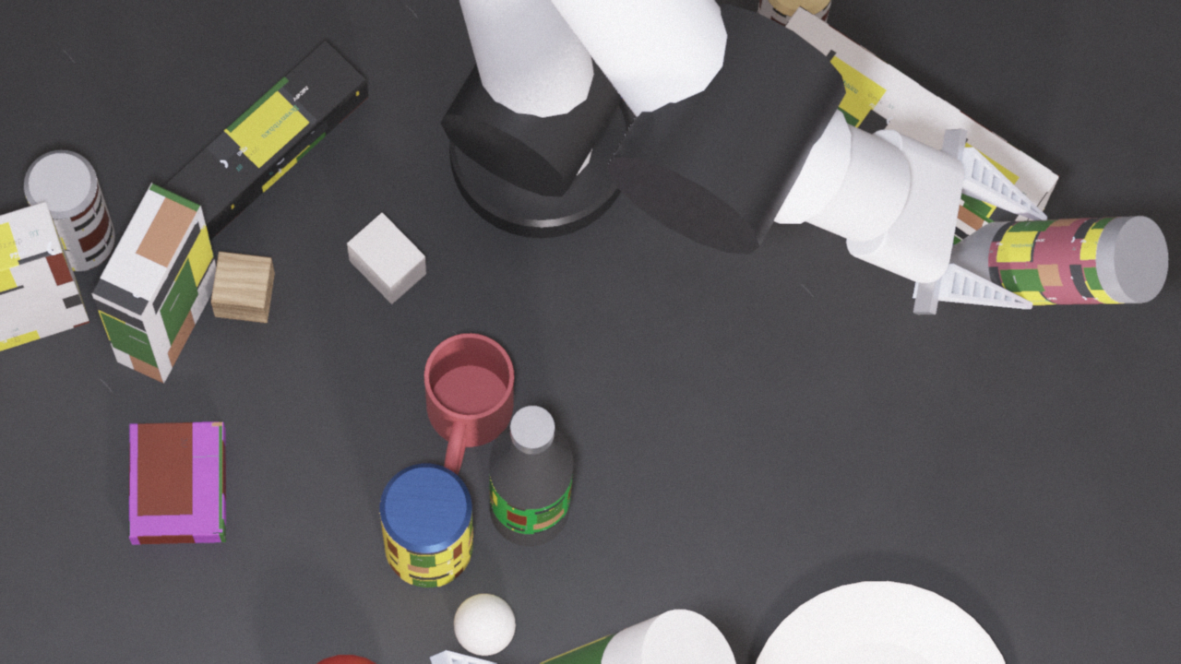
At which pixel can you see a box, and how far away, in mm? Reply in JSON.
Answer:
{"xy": [156, 283], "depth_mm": 2456}

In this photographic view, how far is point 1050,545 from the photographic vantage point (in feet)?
8.525

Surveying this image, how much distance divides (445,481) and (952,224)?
0.440m

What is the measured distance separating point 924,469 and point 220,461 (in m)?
0.530

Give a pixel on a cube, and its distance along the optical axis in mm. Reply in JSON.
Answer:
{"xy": [243, 287], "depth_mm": 2599}

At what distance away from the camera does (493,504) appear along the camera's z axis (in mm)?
2534

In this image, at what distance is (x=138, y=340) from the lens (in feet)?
8.278

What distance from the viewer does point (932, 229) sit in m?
2.247

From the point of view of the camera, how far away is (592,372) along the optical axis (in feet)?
8.622

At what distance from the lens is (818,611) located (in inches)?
100.89

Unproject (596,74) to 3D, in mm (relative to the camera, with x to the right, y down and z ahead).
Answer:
(4, -187, 2510)

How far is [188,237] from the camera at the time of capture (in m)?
2.483

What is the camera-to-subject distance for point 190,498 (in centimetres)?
256.6

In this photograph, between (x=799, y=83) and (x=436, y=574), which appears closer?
(x=799, y=83)

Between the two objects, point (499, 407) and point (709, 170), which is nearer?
point (709, 170)

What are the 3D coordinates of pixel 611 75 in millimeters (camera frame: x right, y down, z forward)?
(13, -158, 2123)

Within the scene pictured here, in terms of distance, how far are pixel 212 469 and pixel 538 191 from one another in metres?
0.319

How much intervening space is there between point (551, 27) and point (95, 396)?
0.497 m

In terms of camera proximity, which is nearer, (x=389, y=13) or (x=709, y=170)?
(x=709, y=170)
